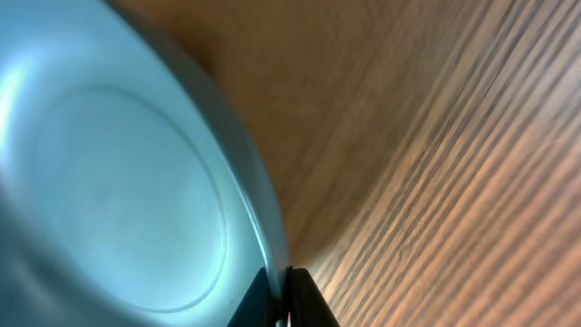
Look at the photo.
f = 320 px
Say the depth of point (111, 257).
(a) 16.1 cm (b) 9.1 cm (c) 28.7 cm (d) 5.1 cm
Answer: (a)
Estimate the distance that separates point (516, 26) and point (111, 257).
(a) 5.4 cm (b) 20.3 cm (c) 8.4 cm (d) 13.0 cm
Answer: (b)
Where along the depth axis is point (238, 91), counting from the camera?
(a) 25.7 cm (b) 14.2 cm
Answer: (b)
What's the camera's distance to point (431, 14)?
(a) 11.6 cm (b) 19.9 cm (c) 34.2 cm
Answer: (a)
